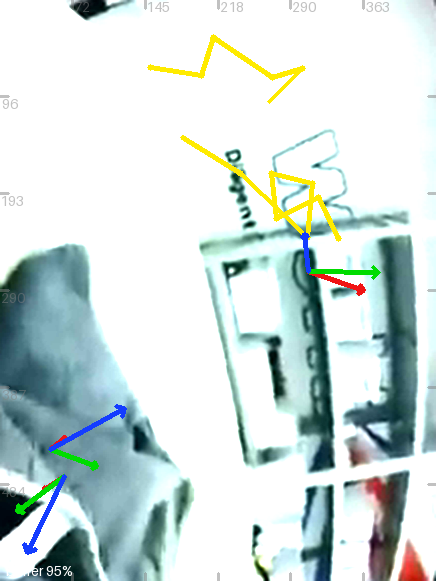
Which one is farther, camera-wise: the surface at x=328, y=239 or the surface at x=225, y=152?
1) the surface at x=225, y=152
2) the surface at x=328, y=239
1)
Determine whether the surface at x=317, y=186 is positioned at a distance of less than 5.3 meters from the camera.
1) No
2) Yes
2)
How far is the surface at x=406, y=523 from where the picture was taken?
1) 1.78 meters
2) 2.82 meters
2)
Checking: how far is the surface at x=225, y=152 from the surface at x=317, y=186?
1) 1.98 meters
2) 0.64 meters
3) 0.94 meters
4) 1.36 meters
2)
